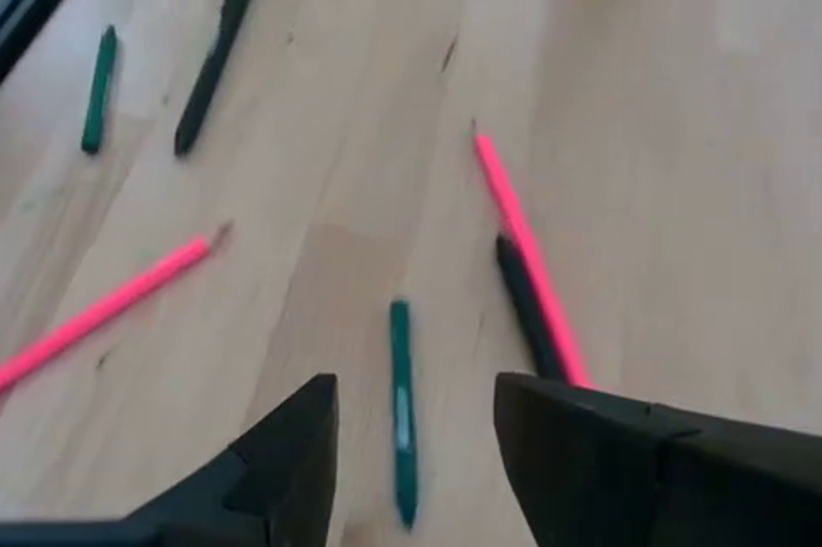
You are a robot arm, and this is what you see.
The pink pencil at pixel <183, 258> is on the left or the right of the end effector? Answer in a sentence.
The lateral correction needed for the pink pencil at pixel <183, 258> is to the left.
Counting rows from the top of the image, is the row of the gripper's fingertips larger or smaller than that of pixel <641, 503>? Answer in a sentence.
The row number is smaller for the gripper's fingertips.
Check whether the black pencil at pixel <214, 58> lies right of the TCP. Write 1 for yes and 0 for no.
0
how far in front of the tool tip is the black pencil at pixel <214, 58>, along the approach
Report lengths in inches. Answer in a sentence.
The approach depth from the fingertips to the black pencil at pixel <214, 58> is about 9.0 in.
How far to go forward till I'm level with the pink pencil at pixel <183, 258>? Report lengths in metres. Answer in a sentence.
Ignoring sideways offset, the pink pencil at pixel <183, 258> is ahead of the fingertips along the approach axis by 0.138 m.
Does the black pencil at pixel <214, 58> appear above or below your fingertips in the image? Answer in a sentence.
The black pencil at pixel <214, 58> appears above the fingertips in the image.
